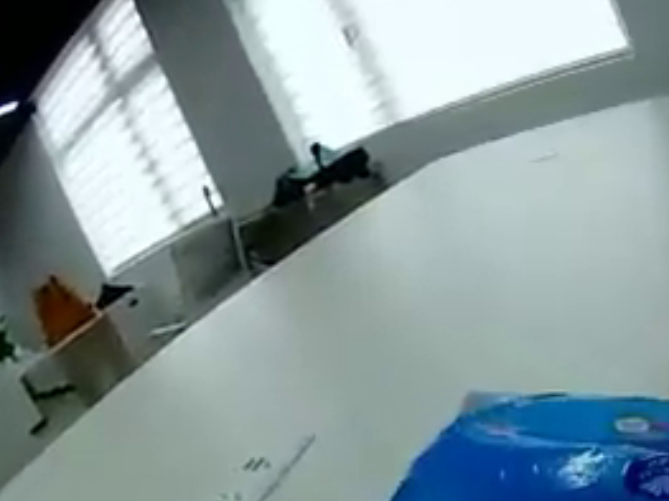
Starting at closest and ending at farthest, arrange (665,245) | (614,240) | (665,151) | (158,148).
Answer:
1. (665,245)
2. (614,240)
3. (665,151)
4. (158,148)

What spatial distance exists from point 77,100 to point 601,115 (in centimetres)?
392.9

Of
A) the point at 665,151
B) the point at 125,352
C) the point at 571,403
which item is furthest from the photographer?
the point at 125,352

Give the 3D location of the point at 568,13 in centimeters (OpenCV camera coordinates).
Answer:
(92.1, -105.1, 197.5)

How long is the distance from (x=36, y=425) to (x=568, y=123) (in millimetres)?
2964

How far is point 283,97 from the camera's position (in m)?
2.958

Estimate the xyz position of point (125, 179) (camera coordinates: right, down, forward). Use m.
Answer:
(-1.594, -0.588, 3.881)

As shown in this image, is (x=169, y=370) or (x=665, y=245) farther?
(x=169, y=370)

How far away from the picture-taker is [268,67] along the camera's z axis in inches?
115.64

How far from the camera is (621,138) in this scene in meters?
0.938

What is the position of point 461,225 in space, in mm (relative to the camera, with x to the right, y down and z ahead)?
(189, -40, 796)

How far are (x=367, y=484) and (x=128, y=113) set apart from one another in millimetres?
3857

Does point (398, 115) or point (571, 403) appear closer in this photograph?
point (571, 403)

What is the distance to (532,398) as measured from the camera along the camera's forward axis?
184 mm

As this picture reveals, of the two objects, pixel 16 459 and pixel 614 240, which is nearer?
pixel 614 240

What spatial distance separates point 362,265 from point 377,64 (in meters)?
2.003

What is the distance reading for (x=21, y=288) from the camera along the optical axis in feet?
17.032

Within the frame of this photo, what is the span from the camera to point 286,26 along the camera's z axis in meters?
2.787

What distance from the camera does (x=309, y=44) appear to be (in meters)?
2.750

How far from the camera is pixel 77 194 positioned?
14.316ft

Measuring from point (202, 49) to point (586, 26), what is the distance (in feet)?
7.070

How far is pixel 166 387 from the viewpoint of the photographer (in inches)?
28.28

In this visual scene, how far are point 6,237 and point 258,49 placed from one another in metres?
4.140
